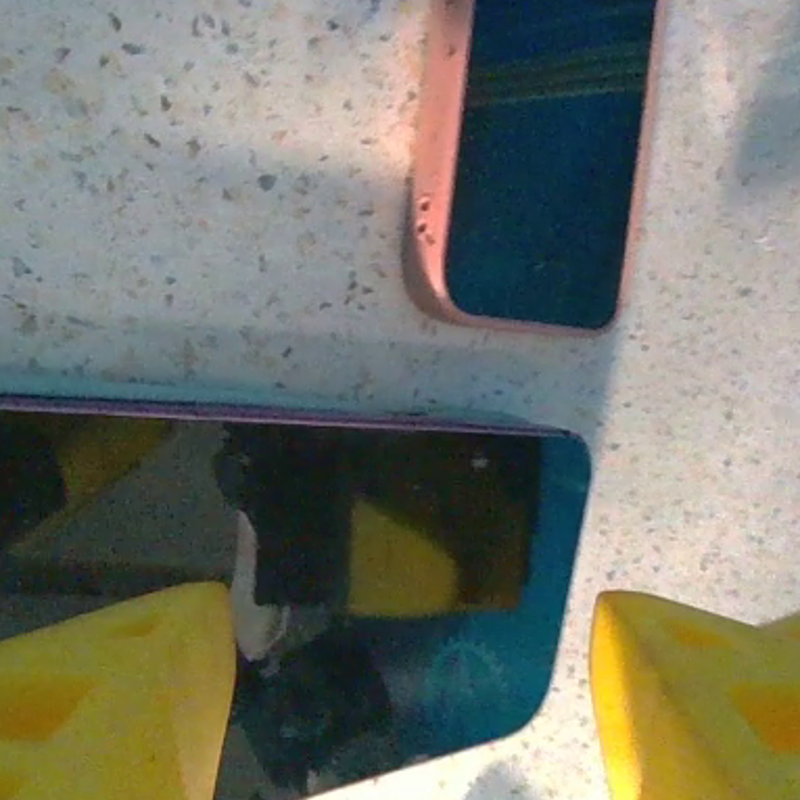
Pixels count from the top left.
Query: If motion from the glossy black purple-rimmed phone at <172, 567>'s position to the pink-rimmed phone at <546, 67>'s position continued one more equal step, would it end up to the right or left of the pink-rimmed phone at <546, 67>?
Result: right
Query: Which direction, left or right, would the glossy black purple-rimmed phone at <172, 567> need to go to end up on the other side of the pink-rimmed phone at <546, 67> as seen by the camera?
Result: right
